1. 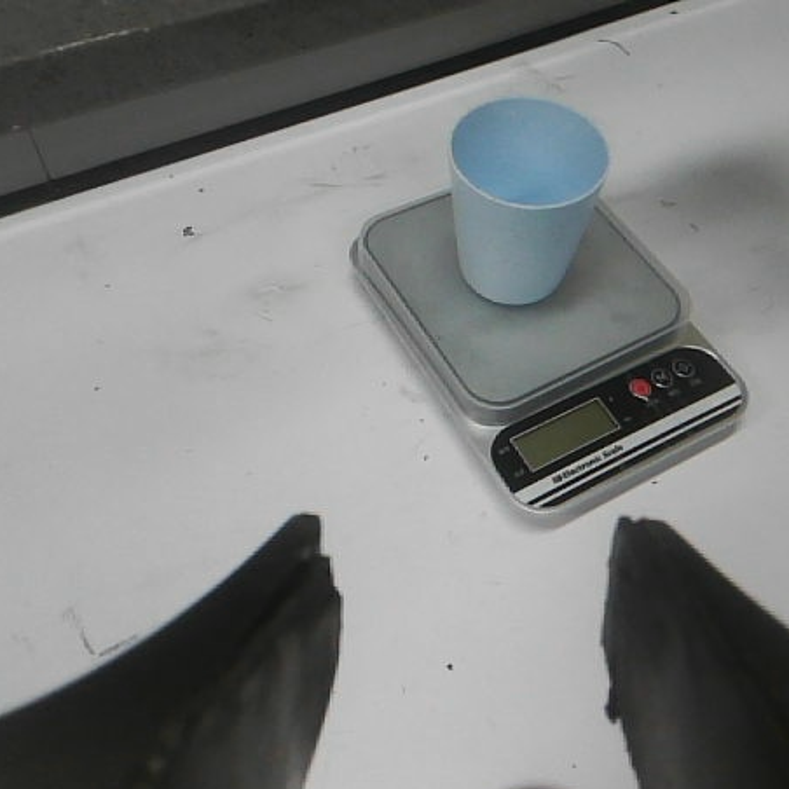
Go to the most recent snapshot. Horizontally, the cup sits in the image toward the right.
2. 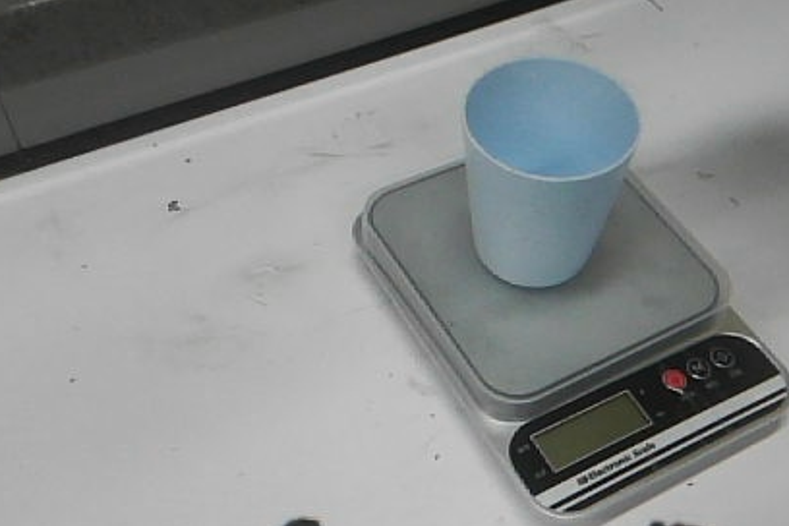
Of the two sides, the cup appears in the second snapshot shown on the right.
